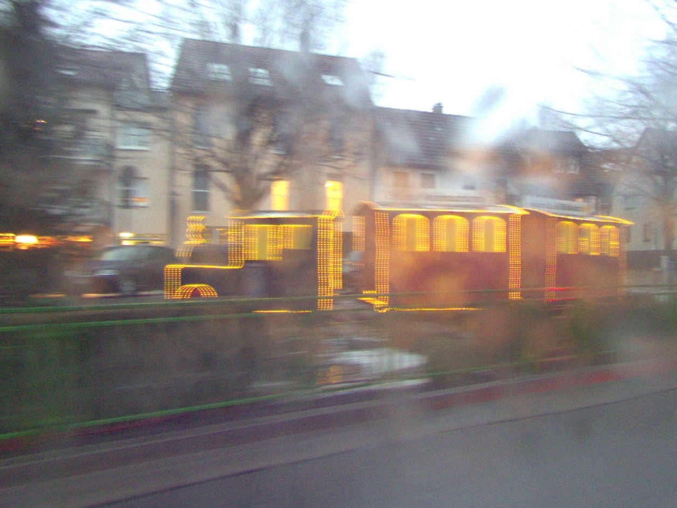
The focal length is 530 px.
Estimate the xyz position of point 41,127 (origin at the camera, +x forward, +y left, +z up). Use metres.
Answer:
(11.10, 6.38, 2.61)

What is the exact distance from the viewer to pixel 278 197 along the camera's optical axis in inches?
1058

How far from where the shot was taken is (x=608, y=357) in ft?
23.0

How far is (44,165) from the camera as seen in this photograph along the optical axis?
10528 mm

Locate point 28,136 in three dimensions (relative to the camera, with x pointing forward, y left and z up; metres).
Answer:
(11.02, 6.61, 2.42)

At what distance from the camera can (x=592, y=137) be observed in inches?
526

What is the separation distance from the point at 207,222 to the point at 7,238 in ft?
46.6

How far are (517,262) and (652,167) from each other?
4172 mm

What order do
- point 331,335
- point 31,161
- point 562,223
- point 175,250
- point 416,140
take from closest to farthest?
point 331,335 < point 31,161 < point 562,223 < point 175,250 < point 416,140

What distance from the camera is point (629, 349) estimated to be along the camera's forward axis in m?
7.46

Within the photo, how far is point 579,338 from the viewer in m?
6.89

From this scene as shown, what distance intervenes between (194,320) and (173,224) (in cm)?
2172

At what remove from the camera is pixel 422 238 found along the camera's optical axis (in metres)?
10.5

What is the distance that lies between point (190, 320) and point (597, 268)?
11.2 meters

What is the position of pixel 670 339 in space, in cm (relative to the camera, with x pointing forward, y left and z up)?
(786, -478, -118)

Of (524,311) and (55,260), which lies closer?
(524,311)

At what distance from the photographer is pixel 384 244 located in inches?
403

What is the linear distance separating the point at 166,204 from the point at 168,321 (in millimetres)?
21901

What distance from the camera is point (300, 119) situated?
623 centimetres

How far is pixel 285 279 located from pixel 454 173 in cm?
2198

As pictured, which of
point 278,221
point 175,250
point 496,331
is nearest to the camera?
point 496,331

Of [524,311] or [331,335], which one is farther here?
[331,335]

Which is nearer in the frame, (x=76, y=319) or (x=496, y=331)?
(x=76, y=319)
